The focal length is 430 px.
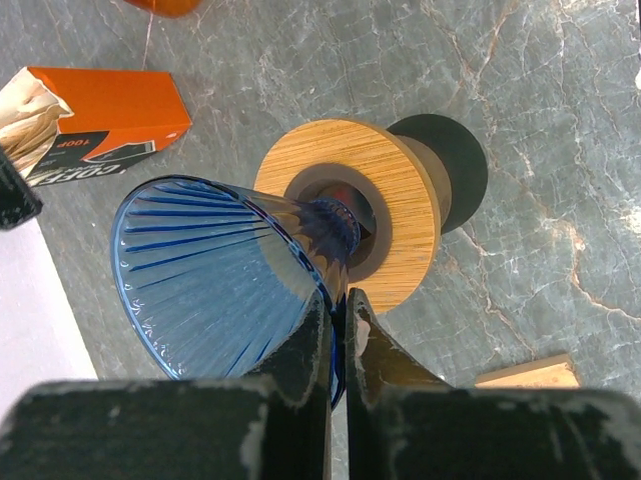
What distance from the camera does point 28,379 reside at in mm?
625

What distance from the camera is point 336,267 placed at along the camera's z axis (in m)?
0.15

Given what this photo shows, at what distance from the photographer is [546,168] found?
285 millimetres

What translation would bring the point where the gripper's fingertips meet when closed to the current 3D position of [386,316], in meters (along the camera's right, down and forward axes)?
(0.052, 0.049, 0.235)

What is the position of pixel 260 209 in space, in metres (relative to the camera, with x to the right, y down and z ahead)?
(-0.018, -0.010, 0.138)

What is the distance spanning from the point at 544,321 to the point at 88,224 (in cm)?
53.2

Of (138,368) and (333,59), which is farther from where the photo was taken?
(138,368)

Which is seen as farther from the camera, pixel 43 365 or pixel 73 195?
pixel 43 365

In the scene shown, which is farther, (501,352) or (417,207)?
(501,352)

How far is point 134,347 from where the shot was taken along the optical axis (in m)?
0.60

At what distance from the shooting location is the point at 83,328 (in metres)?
0.65

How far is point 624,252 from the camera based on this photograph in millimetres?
276

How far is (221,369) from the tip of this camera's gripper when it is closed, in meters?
0.06

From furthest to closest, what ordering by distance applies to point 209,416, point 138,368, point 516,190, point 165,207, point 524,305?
point 138,368, point 524,305, point 516,190, point 165,207, point 209,416

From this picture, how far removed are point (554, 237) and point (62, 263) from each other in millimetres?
619

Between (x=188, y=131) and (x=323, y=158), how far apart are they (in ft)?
0.89

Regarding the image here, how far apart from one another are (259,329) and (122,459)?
15.4 centimetres

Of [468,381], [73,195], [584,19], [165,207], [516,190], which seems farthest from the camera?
[73,195]

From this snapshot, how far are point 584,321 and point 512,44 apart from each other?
7.90 inches

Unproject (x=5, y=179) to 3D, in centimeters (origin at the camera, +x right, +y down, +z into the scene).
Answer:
(-9.4, -1.8, 13.4)

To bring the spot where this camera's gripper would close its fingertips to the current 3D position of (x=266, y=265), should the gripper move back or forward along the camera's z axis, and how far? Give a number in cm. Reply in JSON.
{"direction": "forward", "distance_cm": 4.1}

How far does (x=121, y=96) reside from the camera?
37.0 cm

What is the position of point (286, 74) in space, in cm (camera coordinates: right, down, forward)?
(-2.7, -13.8, 36.3)

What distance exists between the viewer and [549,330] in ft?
1.04

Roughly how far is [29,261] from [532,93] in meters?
0.67

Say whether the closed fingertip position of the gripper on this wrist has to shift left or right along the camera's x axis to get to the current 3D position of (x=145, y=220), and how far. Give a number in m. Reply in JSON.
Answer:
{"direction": "left", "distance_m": 0.068}

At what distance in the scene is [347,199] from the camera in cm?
20.6
